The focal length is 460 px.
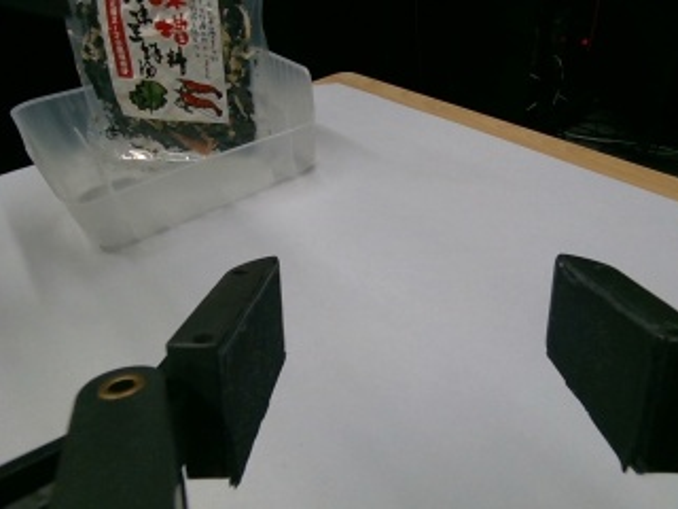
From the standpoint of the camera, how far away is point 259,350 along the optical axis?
0.082 metres

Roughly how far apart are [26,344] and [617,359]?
1.173 ft

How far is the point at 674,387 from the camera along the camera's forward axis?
6.1cm

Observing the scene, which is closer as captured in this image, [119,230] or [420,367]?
[420,367]

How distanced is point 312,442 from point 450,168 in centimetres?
29.4

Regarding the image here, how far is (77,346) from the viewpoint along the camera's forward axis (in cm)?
31.4

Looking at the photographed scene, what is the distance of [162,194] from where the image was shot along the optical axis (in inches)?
15.21

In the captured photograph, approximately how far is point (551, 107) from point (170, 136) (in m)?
1.748

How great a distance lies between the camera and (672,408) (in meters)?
0.062

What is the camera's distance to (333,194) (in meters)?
0.425

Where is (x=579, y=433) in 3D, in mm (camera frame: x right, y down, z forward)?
(122, 91, 223)

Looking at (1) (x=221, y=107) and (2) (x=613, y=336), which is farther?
(1) (x=221, y=107)

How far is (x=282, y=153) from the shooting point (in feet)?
1.416

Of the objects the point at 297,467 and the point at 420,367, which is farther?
the point at 420,367

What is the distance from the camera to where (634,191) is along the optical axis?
375 mm

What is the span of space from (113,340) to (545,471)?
0.888 ft

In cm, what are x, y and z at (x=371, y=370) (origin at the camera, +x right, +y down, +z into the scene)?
(2.0, 6.8, 27.0)

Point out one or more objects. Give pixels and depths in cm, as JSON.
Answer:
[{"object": "bag", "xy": [166, 64], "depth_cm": 39.9}]
